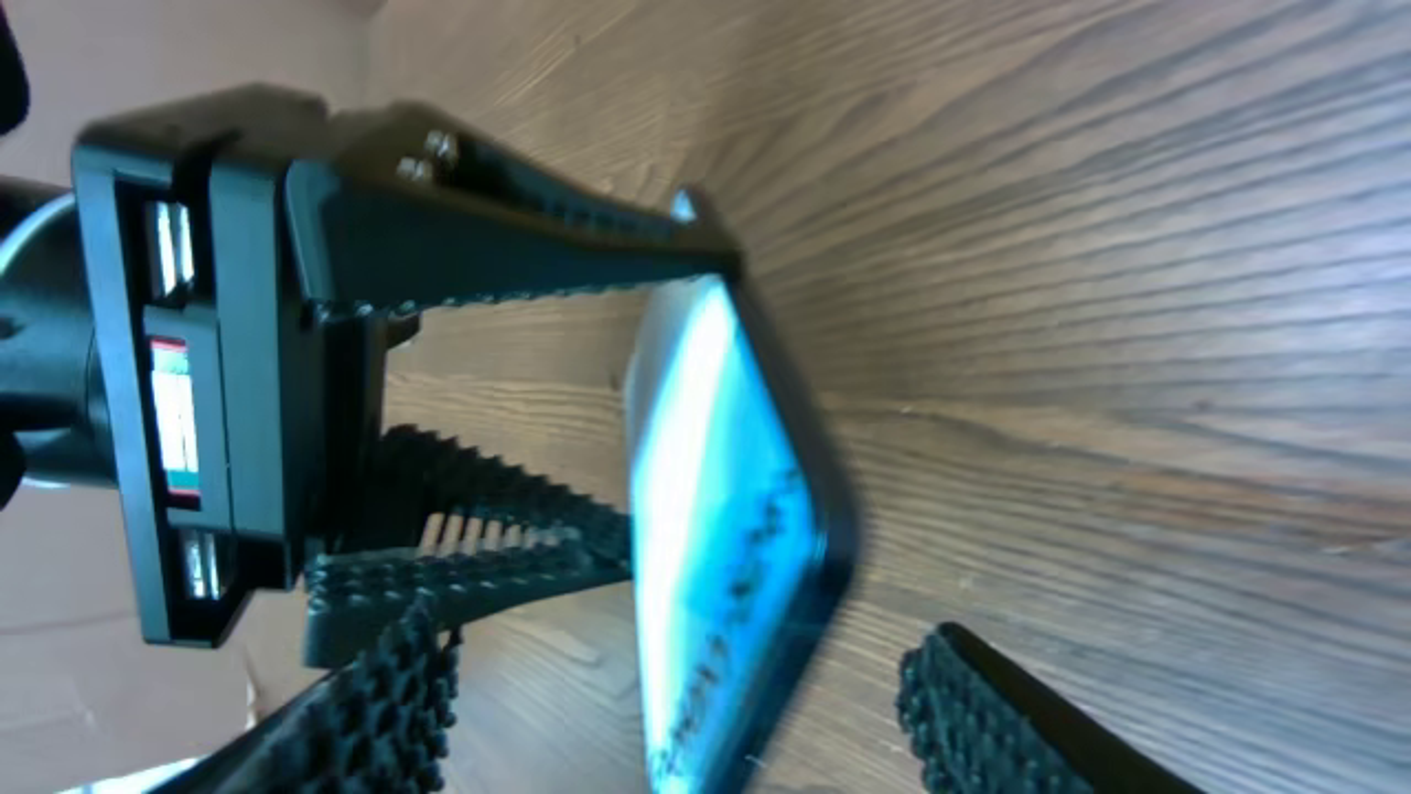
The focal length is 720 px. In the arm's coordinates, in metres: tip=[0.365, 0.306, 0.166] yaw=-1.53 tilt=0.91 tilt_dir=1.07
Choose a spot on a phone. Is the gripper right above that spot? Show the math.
Phone: pixel (741, 495)
Spot straight below the gripper: (726, 646)
Gap right in the image: about -0.003 m
Gap up in the image: about 0.020 m
Image right, in the arm's axes = (cos(yaw), sin(yaw)) = (cos(-1.53), sin(-1.53)) = (0.041, -0.999)
Image up, in the arm's axes = (-sin(yaw), cos(yaw)) = (0.999, 0.041)
Move = gap right * image right + gap up * image up = -0.003 * (0.041, -0.999) + 0.020 * (0.999, 0.041) = (0.020, 0.004) m
Target = tip + move = (0.365, 0.306) + (0.020, 0.004) = (0.385, 0.310) m
Distance to move = sqrt(0.020^2 + 0.004^2) = 0.02040 m
Lined up (within 0.02 m)? 0.02040 >= 0.02, so no
